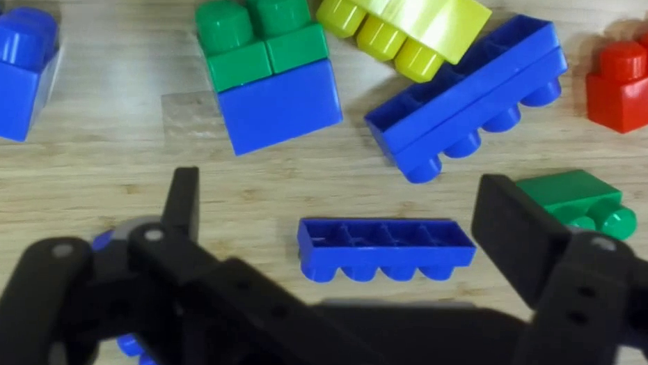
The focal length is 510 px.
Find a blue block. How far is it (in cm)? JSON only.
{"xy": [356, 245], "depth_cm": 37.4}
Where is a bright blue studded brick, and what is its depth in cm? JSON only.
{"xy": [424, 125], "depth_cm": 33.1}
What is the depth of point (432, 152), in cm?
33.8
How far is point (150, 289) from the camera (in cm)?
11.1
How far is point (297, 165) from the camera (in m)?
0.362
